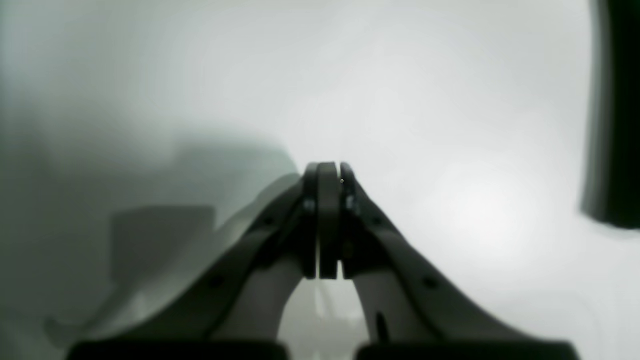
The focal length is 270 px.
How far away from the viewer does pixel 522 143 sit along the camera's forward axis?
140mm

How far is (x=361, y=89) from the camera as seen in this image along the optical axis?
13.4 centimetres

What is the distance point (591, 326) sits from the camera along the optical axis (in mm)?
150

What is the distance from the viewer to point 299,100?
133 mm

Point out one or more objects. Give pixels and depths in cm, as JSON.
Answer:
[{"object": "T-shirt", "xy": [614, 100], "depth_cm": 14.0}]

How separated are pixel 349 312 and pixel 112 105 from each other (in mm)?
156

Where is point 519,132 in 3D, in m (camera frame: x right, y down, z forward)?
(0.100, -0.026, 0.139)

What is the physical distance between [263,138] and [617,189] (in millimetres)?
190

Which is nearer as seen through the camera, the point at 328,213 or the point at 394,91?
the point at 328,213

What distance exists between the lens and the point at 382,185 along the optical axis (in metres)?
0.139

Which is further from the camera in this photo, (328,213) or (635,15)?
(635,15)

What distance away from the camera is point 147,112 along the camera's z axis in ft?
0.423

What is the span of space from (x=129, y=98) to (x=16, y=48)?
0.190 ft

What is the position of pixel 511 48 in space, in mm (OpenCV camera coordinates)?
(94, -68, 136)

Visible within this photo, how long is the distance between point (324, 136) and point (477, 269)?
107 mm

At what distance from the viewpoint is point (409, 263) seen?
67 millimetres

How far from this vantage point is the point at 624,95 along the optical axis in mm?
139
